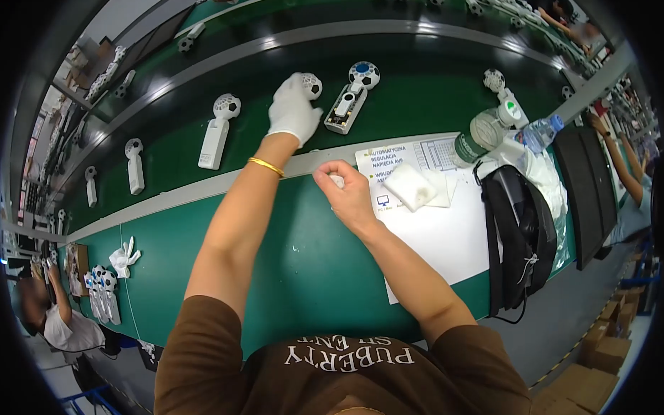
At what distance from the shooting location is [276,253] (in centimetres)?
37.7

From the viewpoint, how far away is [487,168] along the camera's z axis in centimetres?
37.1

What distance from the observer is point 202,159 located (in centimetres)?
38.7

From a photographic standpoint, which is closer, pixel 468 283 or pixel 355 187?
pixel 355 187

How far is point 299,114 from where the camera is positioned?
0.34 meters

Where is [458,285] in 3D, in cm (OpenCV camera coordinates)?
(24.1, 15.0, 34.7)

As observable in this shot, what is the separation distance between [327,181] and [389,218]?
0.432 ft

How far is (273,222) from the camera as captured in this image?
0.38m

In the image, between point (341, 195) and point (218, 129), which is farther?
point (218, 129)

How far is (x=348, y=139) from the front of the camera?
1.317 feet

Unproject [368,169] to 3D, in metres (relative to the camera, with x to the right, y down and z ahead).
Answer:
(0.065, -0.068, 0.385)

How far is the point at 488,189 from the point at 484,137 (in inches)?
4.35

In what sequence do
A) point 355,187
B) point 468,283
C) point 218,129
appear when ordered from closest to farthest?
1. point 355,187
2. point 468,283
3. point 218,129

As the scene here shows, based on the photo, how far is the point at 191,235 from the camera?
1.309 feet

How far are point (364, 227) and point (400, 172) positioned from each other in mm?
125

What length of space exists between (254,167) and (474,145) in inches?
13.62

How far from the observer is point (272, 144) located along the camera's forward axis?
0.995ft

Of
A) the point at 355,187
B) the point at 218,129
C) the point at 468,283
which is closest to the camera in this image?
the point at 355,187

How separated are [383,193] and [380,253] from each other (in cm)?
11.6

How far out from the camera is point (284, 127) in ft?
1.07

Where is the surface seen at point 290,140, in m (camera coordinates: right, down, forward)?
(-0.062, -0.099, 0.309)

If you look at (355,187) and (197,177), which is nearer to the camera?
(355,187)

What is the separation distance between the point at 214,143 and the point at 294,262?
286 mm
